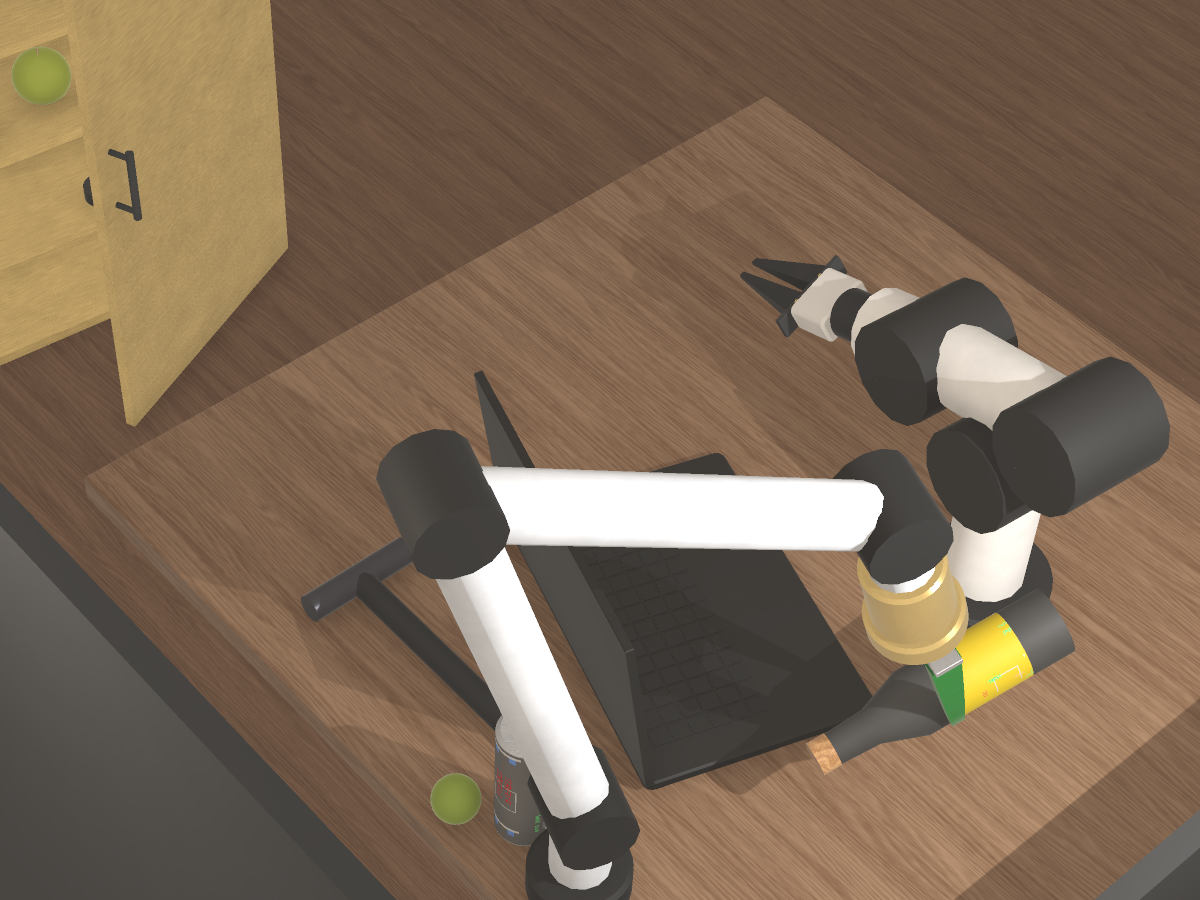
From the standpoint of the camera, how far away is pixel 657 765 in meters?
2.086

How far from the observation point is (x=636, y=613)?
7.208ft

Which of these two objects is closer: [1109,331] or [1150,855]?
[1150,855]

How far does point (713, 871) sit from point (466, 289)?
0.732m

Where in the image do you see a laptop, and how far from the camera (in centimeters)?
(691,638), 218.0 centimeters

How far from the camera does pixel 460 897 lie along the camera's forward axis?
9.431 feet

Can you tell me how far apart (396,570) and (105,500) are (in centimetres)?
29.2

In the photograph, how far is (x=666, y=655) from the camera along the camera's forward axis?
2166 millimetres

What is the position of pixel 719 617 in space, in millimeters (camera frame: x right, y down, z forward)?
(108, 151, 2199)

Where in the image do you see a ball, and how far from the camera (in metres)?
[455,799], 2.022 metres

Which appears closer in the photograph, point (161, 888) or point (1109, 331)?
point (161, 888)

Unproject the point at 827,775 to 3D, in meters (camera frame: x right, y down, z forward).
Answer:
(0.197, 0.281, 2.101)

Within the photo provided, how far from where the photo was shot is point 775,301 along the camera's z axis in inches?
89.86

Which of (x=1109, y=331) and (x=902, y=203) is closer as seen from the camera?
(x=902, y=203)

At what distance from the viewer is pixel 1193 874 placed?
1707mm

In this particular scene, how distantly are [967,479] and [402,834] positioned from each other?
1.106 meters

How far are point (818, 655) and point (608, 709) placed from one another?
20.4cm

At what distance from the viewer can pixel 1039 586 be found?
220.9 centimetres

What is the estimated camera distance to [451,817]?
202.6cm
